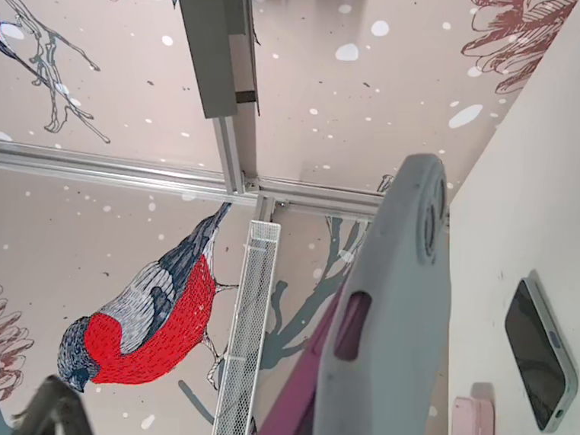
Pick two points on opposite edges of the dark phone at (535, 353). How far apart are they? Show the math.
Physical span ≈ 14.0 cm
Edge pixels: (515, 293), (556, 415)
Span in pixels = √((556 - 515)² + (415 - 293)²) = 129 px
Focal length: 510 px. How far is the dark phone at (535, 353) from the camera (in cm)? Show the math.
Depth = focal length × physical span / span in pixels = 510 × 14.0 / 129 = 55.3 cm
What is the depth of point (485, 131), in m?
0.794
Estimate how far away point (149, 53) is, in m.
0.731
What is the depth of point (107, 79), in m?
0.786
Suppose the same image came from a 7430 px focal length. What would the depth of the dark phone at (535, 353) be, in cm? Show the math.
Depth = focal length × physical span / span in pixels = 7430 × 14.0 / 129 = 806.4 cm
